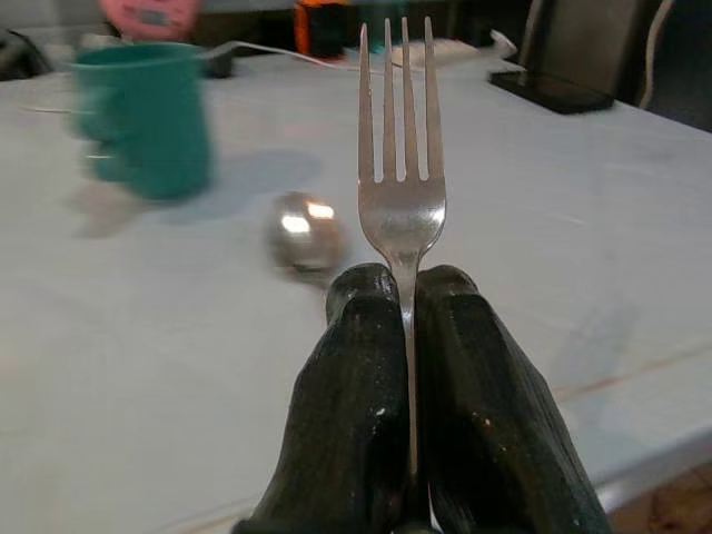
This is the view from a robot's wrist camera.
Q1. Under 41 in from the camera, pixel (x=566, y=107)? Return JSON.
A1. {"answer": true}

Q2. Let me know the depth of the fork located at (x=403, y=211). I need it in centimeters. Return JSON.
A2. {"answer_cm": 11.1}

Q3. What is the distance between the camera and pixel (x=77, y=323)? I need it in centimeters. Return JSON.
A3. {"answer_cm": 21.8}

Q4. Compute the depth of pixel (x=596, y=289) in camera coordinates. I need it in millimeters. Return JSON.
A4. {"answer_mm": 237}

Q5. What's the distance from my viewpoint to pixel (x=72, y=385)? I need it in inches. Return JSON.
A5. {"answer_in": 7.4}

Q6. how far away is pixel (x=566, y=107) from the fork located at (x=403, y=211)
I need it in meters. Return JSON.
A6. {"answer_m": 0.448}

